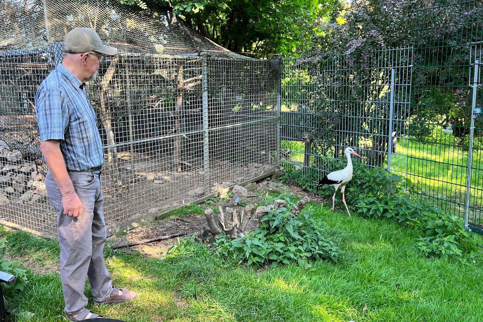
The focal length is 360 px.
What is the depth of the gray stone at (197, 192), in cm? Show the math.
Opposite edges: (187, 192), (204, 192)
True span ≈ 27.4 cm
Span in the image = 204 - 187 = 17 px
Distance = focal length × true span / span in the image = 360 × 27.4 / 17 = 580.2 cm
